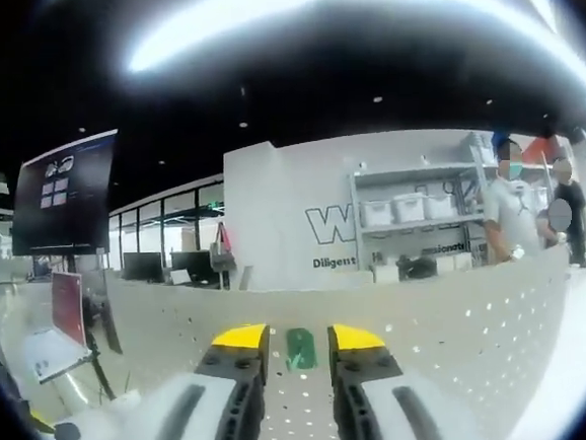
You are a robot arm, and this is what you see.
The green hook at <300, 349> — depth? 0.17 metres
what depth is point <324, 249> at 2.61 metres
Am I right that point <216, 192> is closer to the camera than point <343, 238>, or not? Nope
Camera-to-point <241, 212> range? 2.83 metres
